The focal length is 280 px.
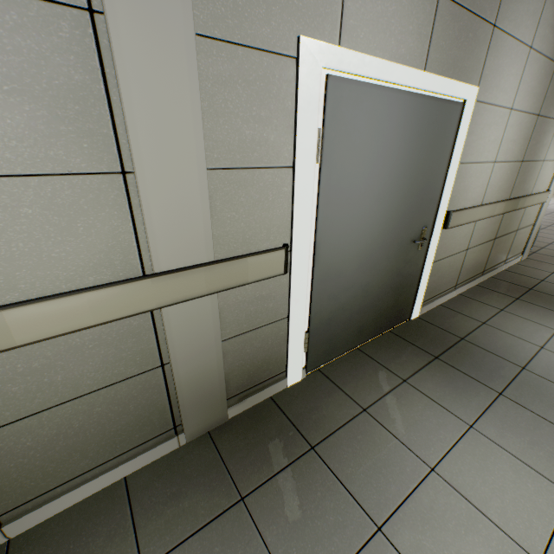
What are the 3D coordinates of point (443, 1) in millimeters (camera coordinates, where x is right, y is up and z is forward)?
(1049, 1736, 1744)

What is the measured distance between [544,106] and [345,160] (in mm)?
3291

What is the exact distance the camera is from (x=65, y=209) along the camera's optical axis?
103 centimetres

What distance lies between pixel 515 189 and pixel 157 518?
4891 millimetres

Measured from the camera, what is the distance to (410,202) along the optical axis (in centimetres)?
229

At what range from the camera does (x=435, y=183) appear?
2404 millimetres

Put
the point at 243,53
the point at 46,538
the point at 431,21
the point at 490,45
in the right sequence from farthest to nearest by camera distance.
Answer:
the point at 490,45, the point at 431,21, the point at 46,538, the point at 243,53

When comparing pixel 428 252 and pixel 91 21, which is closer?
pixel 91 21

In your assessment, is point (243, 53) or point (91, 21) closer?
point (91, 21)

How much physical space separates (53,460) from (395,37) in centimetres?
291

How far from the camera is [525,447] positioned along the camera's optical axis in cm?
177

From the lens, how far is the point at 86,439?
1395mm

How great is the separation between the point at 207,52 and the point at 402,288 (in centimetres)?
244

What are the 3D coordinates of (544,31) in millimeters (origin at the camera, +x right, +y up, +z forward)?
(2512, 2301, 2598)

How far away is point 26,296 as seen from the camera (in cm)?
105

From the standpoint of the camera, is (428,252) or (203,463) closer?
(203,463)

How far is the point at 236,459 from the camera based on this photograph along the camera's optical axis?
1.68 meters

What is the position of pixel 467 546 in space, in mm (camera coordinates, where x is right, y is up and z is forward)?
(907, -1287, 1322)

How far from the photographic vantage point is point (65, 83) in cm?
91

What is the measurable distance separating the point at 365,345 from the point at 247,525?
174 centimetres

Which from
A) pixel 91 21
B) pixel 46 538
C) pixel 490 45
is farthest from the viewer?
pixel 490 45

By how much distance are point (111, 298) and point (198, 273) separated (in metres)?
0.39

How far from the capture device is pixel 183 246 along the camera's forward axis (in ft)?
4.29
